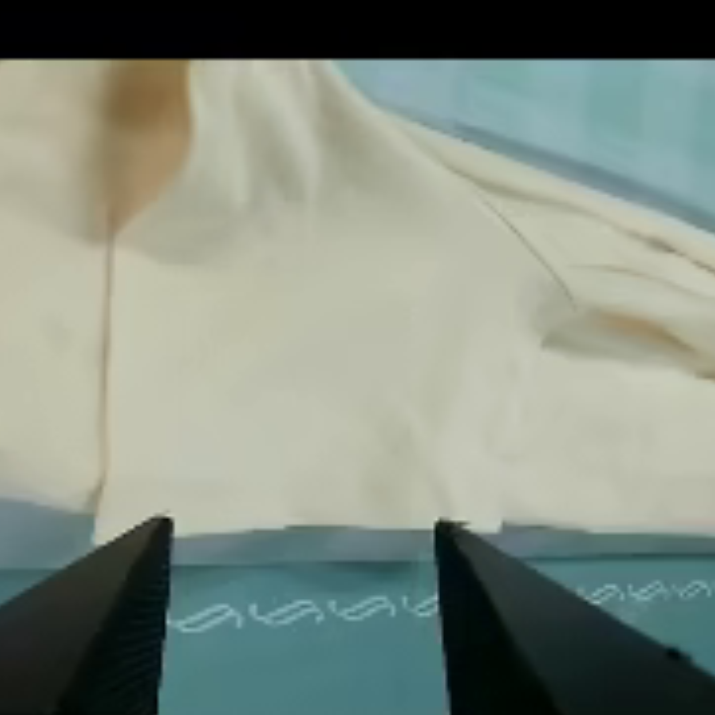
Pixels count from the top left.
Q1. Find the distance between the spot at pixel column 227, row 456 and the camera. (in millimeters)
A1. 326 mm from the camera.

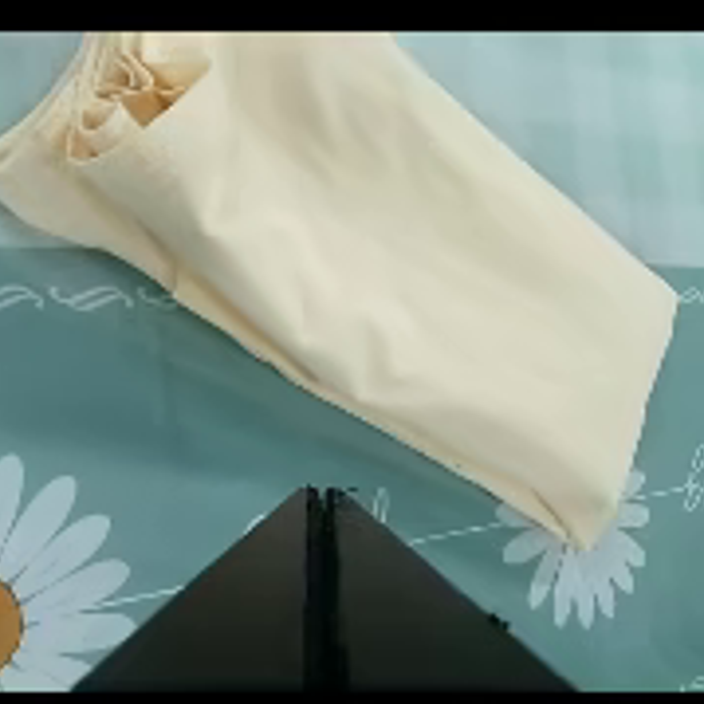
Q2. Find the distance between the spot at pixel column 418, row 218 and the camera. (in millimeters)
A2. 455 mm from the camera.

